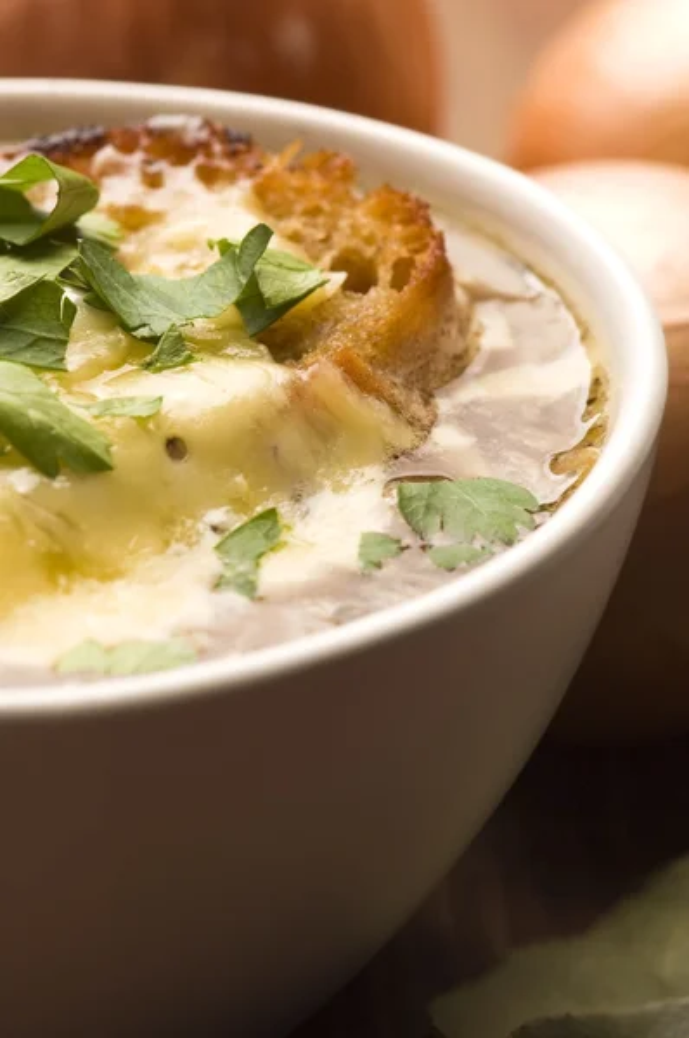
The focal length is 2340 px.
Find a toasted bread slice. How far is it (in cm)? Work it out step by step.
Pixel: (333, 232)
Edge pixels: (87, 128), (464, 357)
Span in pixels = √((464 − 87)² + (357 − 128)²) = 441 px
Actual span ≈ 6.5 cm
Depth = focal length × actual span ÷ span in pixels = 2340 × 6.5 ÷ 441 = 34.5 cm
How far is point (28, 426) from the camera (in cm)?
28.9
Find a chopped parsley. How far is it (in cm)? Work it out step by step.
Pixel: (468, 509)
Edge pixels: (399, 504), (535, 511)
Span in pixels = √((535 − 399)² + (511 − 504)²) = 136 px
Actual span ≈ 1.8 cm
Depth = focal length × actual span ÷ span in pixels = 2340 × 1.8 ÷ 136 = 31.0 cm
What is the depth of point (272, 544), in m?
0.294
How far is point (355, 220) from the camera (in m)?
0.353
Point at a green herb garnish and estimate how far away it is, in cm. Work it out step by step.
Pixel: (156, 291)
Edge pixels: (85, 281), (234, 300)
Span in pixels = √((234 − 85)² + (300 − 281)²) = 150 px
Actual span ≈ 2.0 cm
Depth = focal length × actual span ÷ span in pixels = 2340 × 2.0 ÷ 150 = 31.2 cm
